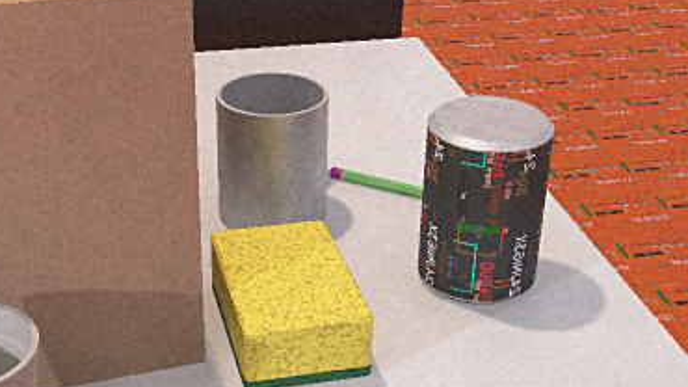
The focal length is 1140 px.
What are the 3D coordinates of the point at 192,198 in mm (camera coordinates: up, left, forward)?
(-2, 79, 590)

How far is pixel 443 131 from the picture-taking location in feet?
2.181

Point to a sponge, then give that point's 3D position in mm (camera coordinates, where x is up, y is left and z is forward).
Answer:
(291, 306), at (-62, 29, 622)

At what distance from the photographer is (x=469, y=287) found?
0.693 m

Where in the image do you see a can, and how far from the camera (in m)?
[484,198], 0.664 m

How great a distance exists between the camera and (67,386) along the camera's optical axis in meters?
0.616

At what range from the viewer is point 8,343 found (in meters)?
0.546

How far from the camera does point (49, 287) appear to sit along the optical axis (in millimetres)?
584

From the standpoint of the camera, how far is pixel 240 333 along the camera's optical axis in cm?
61.1

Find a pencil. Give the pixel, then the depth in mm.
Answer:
(376, 183), 828 mm

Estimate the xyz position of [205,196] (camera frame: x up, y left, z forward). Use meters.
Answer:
(-0.002, 0.100, 0.815)

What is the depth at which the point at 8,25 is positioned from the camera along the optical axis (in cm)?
51.5

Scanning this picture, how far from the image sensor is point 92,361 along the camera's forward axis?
614mm
